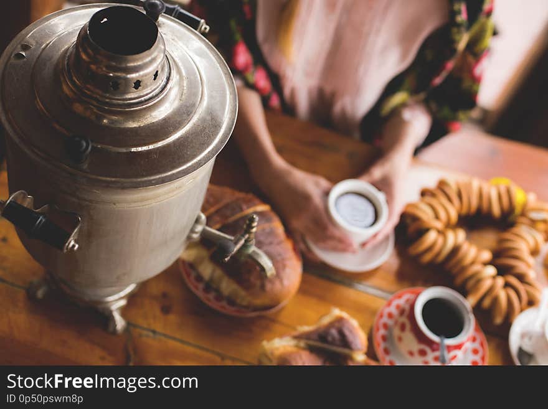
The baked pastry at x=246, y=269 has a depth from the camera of 100.1 cm.
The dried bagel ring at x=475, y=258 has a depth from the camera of 110.2 cm.
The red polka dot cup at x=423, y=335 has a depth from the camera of 98.4 cm.
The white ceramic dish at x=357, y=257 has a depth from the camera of 110.6 cm.
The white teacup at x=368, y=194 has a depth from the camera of 108.2 cm.
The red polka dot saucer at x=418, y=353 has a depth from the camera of 99.5 cm.
